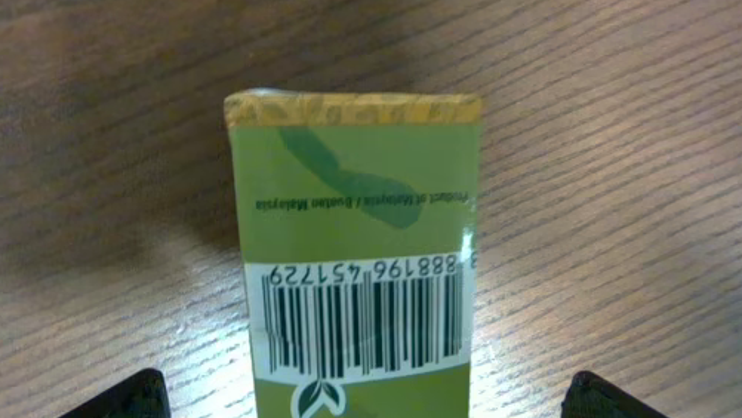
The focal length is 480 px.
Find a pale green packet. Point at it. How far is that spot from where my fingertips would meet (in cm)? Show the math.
Where the fingertips would meet: at (357, 397), depth ≈ 9.5 cm
Pale green packet: at (356, 162), depth ≈ 6.8 cm
Forward = object depth - fingertip depth = 6.8 - 9.5 = -2.7 cm
Right of the fingertips ≈ 0.0 cm
Down from the fingertips ≈ -4.3 cm
Total distance = √(forward² + right² + down²) = √((-2.7)² + 0.0² + (-4.3)²) = 5.1 cm
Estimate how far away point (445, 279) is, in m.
0.073
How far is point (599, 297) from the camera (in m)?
0.147
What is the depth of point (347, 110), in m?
0.067
